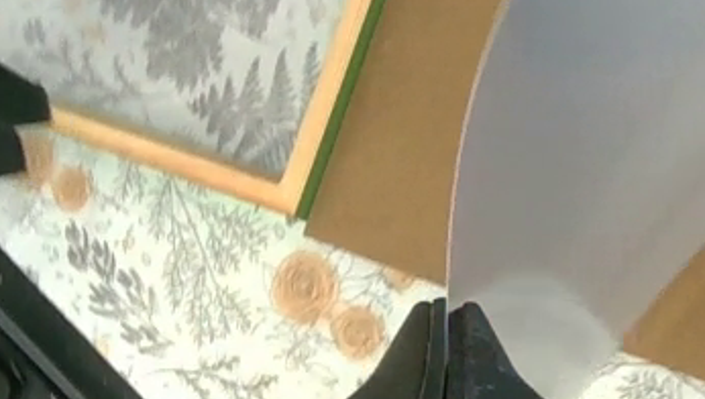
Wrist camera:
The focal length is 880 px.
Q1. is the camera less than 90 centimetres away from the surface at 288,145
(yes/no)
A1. Yes

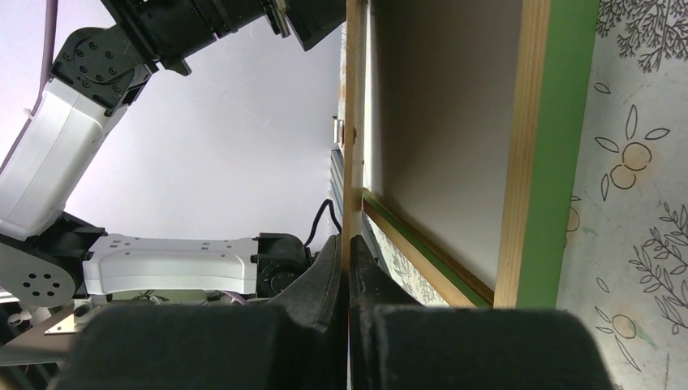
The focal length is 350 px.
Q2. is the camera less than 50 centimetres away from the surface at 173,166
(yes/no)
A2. No

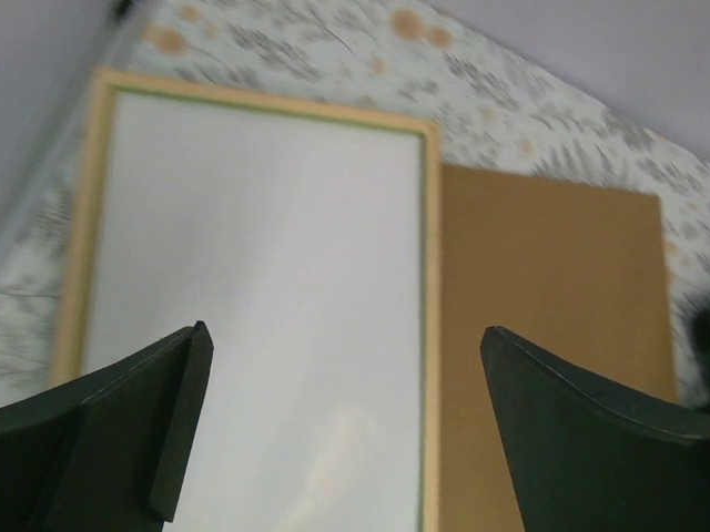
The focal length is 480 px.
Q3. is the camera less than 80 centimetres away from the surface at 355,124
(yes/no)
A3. Yes

